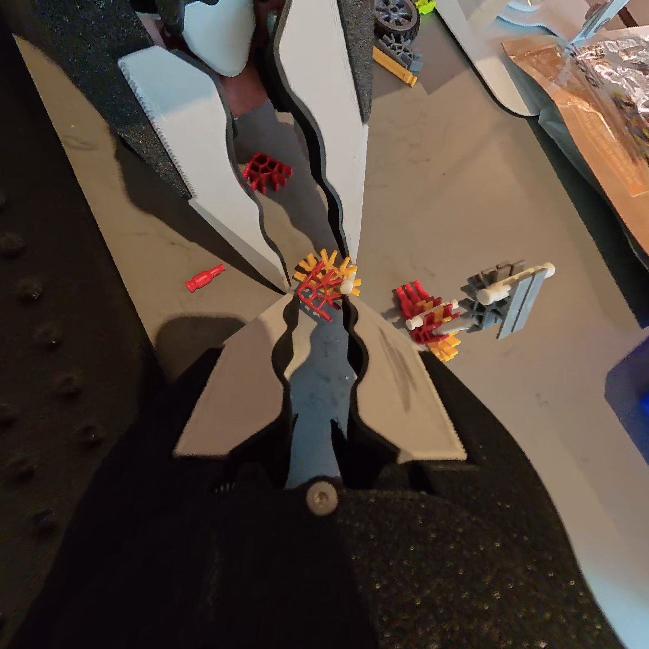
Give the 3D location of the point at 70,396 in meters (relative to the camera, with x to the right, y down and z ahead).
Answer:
(-0.103, 0.029, 0.110)

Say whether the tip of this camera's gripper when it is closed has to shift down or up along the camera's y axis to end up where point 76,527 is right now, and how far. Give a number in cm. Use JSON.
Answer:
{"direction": "down", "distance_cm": 5.2}

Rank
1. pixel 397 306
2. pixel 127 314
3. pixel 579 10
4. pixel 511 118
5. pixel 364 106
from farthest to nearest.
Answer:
pixel 579 10
pixel 511 118
pixel 397 306
pixel 127 314
pixel 364 106

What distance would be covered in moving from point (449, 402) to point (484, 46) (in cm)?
30.2

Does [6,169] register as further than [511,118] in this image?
No

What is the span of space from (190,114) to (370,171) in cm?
12.3

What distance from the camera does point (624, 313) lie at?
0.20 m

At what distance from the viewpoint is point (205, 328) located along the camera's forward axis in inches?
5.69

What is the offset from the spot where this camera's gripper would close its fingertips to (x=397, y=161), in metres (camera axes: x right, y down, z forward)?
(0.050, -0.098, 0.036)

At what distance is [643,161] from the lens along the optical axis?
0.21 meters

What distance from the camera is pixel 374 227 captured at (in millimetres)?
176

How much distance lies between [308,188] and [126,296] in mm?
120

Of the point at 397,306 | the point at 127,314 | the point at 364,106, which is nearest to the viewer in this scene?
the point at 364,106

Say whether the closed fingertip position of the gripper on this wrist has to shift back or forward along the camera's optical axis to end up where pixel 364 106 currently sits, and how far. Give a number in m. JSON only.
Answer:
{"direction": "back", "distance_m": 0.046}

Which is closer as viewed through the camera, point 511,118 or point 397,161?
point 397,161

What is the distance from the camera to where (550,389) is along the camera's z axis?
0.18 metres

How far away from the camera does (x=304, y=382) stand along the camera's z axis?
14.9 cm

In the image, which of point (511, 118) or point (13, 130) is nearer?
point (13, 130)

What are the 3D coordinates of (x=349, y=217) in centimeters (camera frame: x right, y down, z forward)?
(1.2, -5.1, 13.0)

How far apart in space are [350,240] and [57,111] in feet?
0.58

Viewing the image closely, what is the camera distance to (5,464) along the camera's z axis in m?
0.10

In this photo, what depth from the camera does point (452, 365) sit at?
0.547ft

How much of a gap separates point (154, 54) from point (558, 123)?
0.912ft

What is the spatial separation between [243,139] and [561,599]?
22.1 centimetres

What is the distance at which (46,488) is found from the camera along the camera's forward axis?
4.06 inches

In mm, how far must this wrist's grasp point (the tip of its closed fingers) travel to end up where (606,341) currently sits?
204

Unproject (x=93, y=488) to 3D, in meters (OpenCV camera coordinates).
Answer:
(-0.087, 0.062, 0.102)
